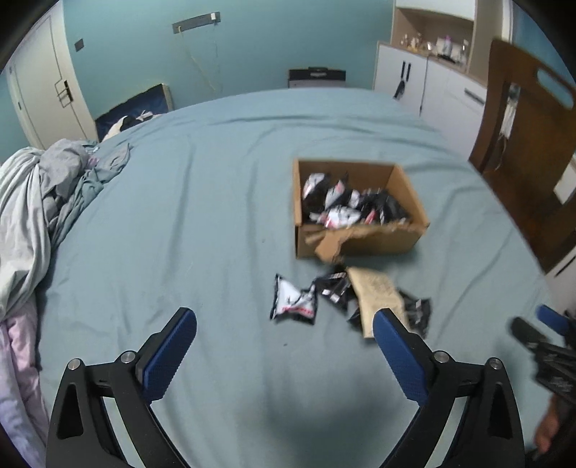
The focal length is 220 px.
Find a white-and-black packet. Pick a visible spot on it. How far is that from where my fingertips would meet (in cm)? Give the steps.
Where the fingertips would meet: at (285, 304), depth ~ 13.1 cm
White-and-black packet: at (293, 301), depth ~ 24.7 cm
Forward = object depth - fingertip depth = 24.7 - 13.1 = 11.6 cm
Right of the fingertips ~ 0.9 cm
Down from the fingertips ~ 2.8 cm
Distance = sqrt(forward**2 + right**2 + down**2) = sqrt(11.6**2 + 0.9**2 + 2.8**2) = 12.0 cm
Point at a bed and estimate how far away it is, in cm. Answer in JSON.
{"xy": [201, 201], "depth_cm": 37.3}
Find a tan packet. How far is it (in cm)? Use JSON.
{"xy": [378, 291], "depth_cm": 24.5}
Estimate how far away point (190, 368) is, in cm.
22.4
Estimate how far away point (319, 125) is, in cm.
51.2
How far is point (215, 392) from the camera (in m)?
0.21
